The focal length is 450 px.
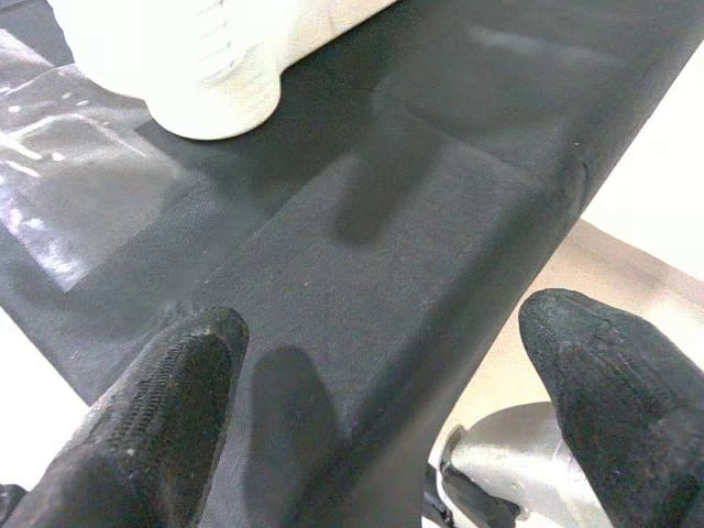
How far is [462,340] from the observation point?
15.1cm

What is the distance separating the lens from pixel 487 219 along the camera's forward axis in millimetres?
172

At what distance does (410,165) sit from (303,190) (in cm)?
4.6

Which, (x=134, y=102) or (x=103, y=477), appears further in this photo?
(x=134, y=102)

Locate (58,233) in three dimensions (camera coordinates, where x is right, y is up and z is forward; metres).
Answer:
(-0.113, 0.012, 0.165)

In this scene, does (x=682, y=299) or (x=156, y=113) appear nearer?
(x=156, y=113)

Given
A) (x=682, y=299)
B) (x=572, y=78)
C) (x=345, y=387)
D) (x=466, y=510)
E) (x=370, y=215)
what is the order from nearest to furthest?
(x=345, y=387) < (x=370, y=215) < (x=572, y=78) < (x=466, y=510) < (x=682, y=299)

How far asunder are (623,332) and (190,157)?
0.172 meters

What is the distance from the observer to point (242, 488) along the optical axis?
11.7 centimetres

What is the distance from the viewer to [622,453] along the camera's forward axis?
0.066m

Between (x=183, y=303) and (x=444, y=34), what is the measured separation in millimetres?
191

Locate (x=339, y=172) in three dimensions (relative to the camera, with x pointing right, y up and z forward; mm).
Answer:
(-9, 38, 184)

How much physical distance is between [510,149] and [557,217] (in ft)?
0.118

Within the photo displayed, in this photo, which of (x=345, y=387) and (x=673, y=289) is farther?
(x=673, y=289)

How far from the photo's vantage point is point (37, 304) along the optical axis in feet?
0.487

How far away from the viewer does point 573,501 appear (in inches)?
13.27

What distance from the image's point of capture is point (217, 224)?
0.552ft

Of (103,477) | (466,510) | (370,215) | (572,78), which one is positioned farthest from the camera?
(466,510)

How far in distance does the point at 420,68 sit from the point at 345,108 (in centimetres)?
4.8

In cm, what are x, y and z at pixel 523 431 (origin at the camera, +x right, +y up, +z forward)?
(13.8, -14.2, 38.0)

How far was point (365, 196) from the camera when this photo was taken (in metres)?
0.177

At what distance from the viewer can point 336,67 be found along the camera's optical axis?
221 millimetres

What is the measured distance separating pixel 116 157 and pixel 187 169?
0.033 m
